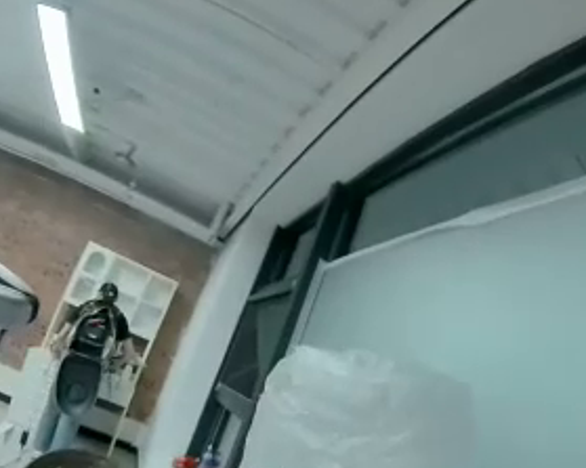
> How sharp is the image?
Soft and somewhat blurry
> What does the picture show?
A tilted view of a room with a white ceiling, a brick wall, dark-framed windows, a translucent plastic bag in front of a pale panel, and a person near white shelves in the background.
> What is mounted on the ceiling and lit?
A long, bright white light fixture is lit on the ceiling.
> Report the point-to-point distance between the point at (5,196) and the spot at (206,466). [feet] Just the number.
11.4
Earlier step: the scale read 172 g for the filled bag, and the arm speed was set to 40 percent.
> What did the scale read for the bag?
172 g
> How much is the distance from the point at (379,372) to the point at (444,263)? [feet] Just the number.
3.1
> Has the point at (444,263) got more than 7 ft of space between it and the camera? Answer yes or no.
No
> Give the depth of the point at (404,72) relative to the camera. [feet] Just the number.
4.7
